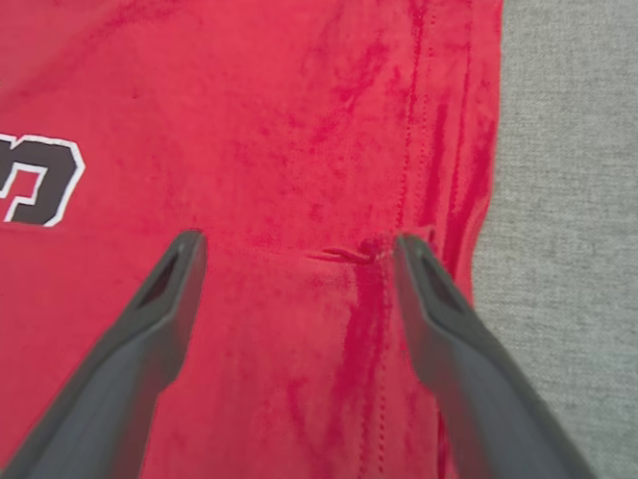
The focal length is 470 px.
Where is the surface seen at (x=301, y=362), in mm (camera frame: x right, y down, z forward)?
(-6, 35, 140)

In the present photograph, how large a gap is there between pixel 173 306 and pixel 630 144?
14.5 centimetres

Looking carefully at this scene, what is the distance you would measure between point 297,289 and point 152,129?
0.293ft

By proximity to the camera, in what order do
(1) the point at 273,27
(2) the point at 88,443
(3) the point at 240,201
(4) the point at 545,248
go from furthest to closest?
(1) the point at 273,27, (3) the point at 240,201, (4) the point at 545,248, (2) the point at 88,443

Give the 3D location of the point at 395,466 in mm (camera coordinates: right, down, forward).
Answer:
(19, 58, 127)

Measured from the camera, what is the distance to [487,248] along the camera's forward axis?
14.5cm

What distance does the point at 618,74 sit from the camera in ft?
0.52

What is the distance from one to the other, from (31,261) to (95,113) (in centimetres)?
6.6

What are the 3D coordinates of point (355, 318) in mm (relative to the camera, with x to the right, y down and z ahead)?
(10, 23, 142)

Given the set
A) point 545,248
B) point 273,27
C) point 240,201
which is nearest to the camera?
point 545,248

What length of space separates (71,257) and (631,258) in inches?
7.08

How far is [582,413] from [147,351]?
0.11 m

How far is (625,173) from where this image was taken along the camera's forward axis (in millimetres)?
147

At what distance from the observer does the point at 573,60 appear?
0.540ft

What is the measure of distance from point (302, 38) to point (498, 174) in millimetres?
93

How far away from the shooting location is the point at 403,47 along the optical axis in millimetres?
171

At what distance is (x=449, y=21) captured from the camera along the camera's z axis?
0.17 m

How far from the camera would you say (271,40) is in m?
0.19

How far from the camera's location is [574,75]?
162 mm

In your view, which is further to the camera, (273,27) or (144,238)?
(273,27)

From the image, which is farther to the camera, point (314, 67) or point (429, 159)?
point (314, 67)

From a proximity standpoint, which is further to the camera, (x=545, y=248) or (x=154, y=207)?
(x=154, y=207)

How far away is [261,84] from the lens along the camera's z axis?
179 millimetres
